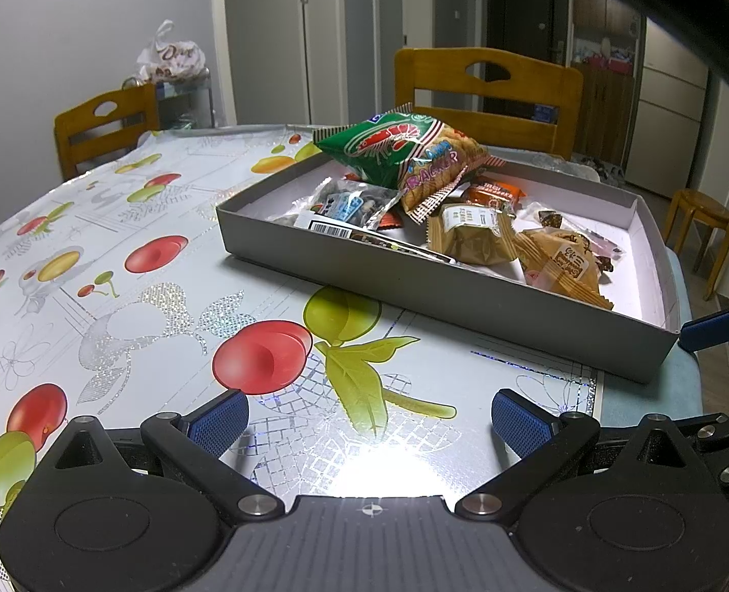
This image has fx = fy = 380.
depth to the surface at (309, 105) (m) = 2.348
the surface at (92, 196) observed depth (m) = 0.444
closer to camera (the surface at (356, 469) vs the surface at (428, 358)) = surface at (356, 469)
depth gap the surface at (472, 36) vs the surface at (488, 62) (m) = 2.481
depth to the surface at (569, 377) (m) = 0.173
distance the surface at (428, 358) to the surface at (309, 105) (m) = 2.569
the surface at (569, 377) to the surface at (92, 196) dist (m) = 0.606
